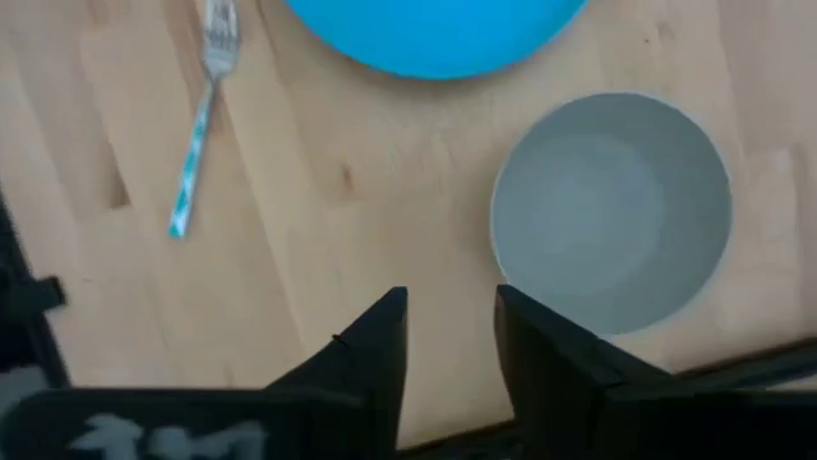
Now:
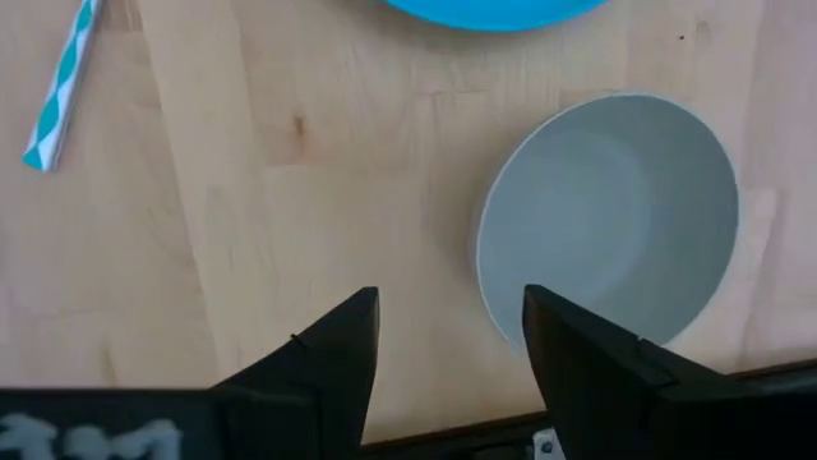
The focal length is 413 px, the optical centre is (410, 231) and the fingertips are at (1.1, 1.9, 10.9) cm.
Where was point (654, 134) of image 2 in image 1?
[634, 124]
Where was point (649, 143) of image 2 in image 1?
[634, 133]
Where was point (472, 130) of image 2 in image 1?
[480, 152]
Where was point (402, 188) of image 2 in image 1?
[431, 207]
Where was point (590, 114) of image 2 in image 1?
[567, 117]
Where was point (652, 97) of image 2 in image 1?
[619, 93]
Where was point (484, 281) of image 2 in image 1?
[508, 274]
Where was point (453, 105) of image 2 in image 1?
[461, 136]
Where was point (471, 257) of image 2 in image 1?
[493, 256]
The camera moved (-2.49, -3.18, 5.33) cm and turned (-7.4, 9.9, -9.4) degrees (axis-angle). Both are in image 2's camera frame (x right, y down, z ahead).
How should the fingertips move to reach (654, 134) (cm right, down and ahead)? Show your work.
In image 1: (634, 124)
Lens distortion: small
Without the rotation = (634, 124) rotated by (7.4, -9.9, 9.4) degrees = (573, 107)
Disparity in x = 573 - 654 = -81 px
Pixels from centre = 573 - 410 = 163 px
Depth = (focal length · move right - pixels from centre · move ahead) / disparity = (413 · (-2.49) - 163 · 5.33) / (-81) = (-1028.37 - 868.79) / (-81) = -1897.16 / (-81) = 23.4 cm
Right of the camera = (x - centre x) · depth / focal length = (654 - 410) · 23.4 / 413 = 13.8 cm
Down from the camera = (y - centre y) · depth / focal length = (134 - 231) · 23.4 / 413 = -5.5 cm
From the fingertips = (right, down, depth) - fingertips = (13.8, -5.5, 23.4) - (1.1, 1.9, 10.9) = (12.7, -7.4, 12.5) cm
Between the fingers? no
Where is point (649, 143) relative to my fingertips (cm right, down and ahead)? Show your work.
In image 1: (634, 133)
Lens distortion: small
Without the rotation = (634, 133) rotated by (7.4, -9.9, 9.4) degrees = (571, 116)
Disparity in x = 571 - 649 = -78 px
Pixels from centre = 571 - 410 = 161 px
Depth = (focal length · move right - pixels from centre · move ahead) / disparity = (413 · (-2.49) - 161 · 5.33) / (-78) = (-1028.37 - 858.13) / (-78) = -1886.5 / (-78) = 24.2 cm
Right of the camera = (x - centre x) · depth / focal length = (649 - 410) · 24.2 / 413 = 14.0 cm
Down from the camera = (y - centre y) · depth / focal length = (143 - 231) · 24.2 / 413 = -5.2 cm
From the fingertips = (right, down, depth) - fingertips = (14.0, -5.2, 24.2) - (1.1, 1.9, 10.9) = (12.9, -7.1, 13.3) cm
Between the fingers? no
